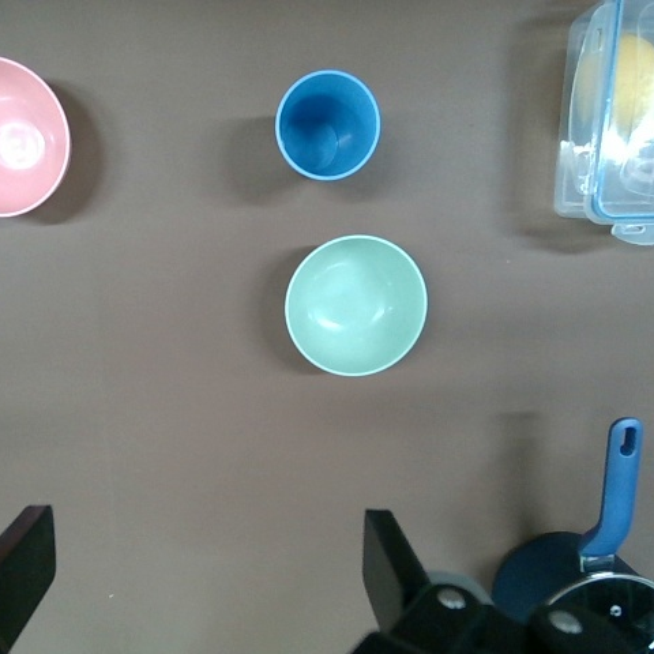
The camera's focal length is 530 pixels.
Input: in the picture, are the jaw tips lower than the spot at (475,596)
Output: no
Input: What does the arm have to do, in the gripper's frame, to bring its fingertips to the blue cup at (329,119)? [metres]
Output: 0.090 metres right, 0.218 metres up and 0.358 metres forward
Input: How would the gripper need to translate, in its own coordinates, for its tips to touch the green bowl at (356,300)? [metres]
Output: 0.126 metres right, 0.045 metres up and 0.391 metres forward
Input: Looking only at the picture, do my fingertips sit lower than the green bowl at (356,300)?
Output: yes
